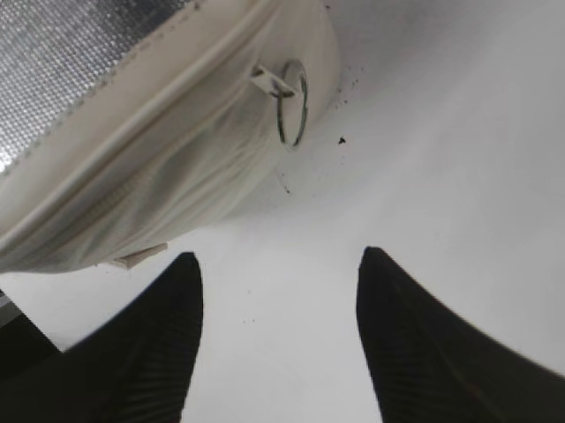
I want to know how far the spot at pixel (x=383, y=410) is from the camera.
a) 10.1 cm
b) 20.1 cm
a
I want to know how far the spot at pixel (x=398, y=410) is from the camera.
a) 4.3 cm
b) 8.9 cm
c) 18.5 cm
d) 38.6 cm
b
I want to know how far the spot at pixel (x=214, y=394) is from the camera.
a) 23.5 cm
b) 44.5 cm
a
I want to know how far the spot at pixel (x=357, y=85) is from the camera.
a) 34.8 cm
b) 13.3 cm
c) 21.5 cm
c
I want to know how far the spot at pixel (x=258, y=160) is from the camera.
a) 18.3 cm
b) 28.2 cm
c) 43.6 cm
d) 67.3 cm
a
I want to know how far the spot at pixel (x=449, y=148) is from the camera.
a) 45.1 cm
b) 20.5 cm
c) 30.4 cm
b
